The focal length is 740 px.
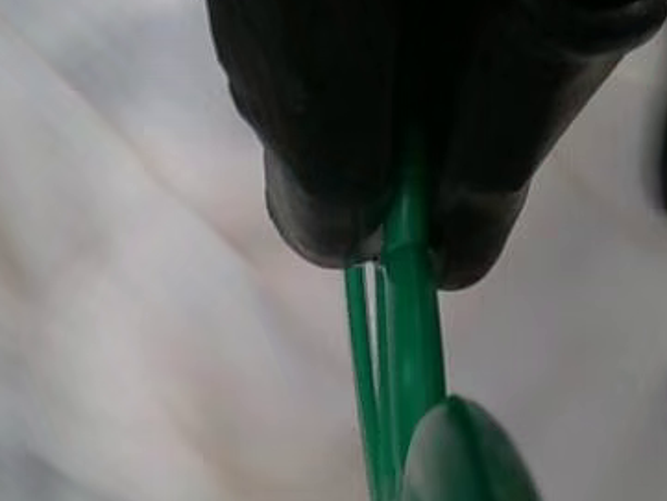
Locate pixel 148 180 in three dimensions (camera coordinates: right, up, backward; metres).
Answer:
(-0.156, 0.059, -0.638)

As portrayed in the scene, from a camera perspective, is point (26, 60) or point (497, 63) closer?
point (497, 63)

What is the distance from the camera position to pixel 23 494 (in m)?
0.668

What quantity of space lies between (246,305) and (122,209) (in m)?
0.134

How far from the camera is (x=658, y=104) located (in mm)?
600

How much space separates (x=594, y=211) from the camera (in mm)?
608

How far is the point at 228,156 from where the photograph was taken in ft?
2.067

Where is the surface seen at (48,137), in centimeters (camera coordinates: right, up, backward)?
(-24.1, 9.5, -64.5)

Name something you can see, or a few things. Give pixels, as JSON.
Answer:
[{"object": "green hanger", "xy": [442, 500]}]

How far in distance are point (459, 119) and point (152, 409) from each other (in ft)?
2.038

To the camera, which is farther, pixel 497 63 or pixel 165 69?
pixel 165 69

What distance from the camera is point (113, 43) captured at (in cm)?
63.4

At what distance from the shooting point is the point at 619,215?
0.606 m

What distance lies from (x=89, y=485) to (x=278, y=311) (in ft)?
0.775

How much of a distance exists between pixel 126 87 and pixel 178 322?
202 millimetres

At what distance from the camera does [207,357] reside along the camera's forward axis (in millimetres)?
640

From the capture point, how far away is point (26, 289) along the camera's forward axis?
654 millimetres
